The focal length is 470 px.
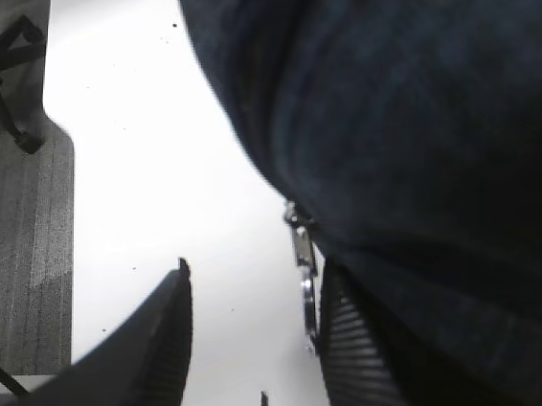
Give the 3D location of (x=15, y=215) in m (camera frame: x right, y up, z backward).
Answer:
(-0.777, -0.039, -1.426)

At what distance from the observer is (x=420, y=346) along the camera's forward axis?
3.22 inches

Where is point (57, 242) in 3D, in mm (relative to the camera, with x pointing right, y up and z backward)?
(-593, -110, -1304)

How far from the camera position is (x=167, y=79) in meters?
0.297

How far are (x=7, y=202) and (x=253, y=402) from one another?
60.66 inches

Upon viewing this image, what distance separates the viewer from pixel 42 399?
0.066m

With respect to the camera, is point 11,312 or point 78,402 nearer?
point 78,402

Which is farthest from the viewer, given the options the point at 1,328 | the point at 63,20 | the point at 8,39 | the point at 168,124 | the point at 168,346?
the point at 8,39

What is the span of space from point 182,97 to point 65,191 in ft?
4.139

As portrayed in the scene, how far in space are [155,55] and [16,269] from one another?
3.939 ft

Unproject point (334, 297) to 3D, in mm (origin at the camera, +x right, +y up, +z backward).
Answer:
(14, -21, -103)

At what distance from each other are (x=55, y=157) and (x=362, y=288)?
1.598 metres

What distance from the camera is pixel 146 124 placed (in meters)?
0.280

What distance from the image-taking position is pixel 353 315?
0.300 ft

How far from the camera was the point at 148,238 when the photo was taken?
0.231m

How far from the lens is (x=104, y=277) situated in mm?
226

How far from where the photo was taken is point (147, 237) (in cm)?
23.2

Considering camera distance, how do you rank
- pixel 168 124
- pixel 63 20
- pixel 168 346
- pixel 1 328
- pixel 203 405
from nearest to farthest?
pixel 168 346
pixel 203 405
pixel 168 124
pixel 63 20
pixel 1 328

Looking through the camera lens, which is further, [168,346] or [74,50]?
[74,50]

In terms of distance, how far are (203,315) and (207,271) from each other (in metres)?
0.020

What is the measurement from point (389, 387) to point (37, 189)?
157.8cm

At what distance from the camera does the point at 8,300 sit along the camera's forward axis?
1.247 meters

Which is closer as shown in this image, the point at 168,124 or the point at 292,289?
the point at 292,289
